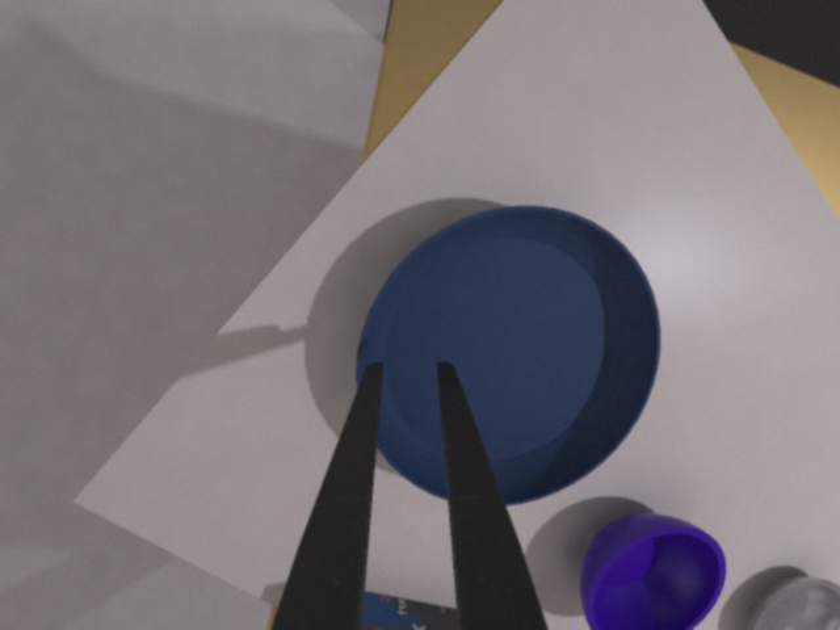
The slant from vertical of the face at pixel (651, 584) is 42°.
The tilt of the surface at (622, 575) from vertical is 90°.
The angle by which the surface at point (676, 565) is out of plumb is 39°.
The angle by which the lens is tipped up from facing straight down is 17°.
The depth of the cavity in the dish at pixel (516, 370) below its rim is 1.7 cm.
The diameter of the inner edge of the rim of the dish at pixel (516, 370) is 12.9 cm.
